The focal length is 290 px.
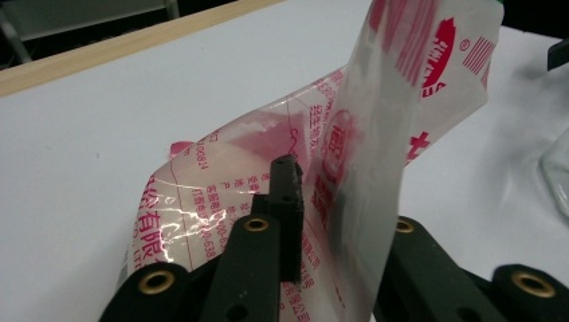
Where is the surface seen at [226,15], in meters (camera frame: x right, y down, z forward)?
(-0.089, -0.221, 0.439)

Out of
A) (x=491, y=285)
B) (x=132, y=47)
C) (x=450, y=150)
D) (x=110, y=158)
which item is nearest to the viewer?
(x=491, y=285)

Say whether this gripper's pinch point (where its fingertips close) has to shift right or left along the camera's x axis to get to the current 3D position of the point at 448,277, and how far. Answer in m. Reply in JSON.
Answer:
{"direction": "right", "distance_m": 0.022}

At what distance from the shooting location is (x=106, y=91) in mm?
246

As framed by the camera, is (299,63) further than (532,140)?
Yes

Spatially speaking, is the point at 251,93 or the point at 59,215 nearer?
the point at 59,215

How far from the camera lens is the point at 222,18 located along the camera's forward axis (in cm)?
42.9

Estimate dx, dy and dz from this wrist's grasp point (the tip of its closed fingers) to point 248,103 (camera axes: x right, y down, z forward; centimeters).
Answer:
(-4.0, -5.6, 13.5)

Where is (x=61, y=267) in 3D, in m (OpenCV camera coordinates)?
(-0.109, 0.052, 0.141)

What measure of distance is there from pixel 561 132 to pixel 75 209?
379 mm

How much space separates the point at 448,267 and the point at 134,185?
0.573ft

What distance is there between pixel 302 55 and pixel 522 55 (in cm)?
28.7

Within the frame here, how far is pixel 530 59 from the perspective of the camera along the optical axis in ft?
1.181

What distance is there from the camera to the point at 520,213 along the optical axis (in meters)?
0.186

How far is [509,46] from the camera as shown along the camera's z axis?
0.385 m

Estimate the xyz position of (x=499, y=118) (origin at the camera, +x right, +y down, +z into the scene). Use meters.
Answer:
(0.196, -0.039, 0.263)

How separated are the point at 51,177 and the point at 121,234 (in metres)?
0.067

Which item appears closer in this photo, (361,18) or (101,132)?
(101,132)

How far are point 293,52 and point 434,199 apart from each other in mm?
217

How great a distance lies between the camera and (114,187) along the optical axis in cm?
17.7

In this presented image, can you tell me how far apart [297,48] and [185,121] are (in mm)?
171

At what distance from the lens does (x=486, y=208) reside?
18.8 cm

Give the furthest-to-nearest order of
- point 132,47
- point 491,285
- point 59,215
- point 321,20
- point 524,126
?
1. point 321,20
2. point 132,47
3. point 524,126
4. point 59,215
5. point 491,285

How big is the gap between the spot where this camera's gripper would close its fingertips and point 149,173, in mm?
121

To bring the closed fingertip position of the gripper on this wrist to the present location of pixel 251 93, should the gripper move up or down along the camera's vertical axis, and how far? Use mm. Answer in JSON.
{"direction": "up", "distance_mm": 68}

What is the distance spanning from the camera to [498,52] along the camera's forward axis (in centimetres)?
36.6

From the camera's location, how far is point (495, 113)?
0.269 meters
